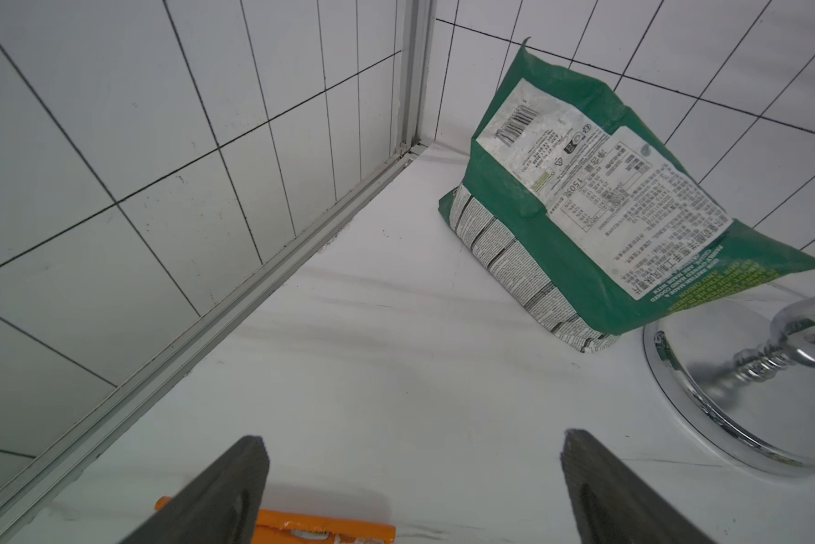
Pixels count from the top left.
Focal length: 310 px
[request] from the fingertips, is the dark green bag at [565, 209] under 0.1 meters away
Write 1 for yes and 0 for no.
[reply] 0
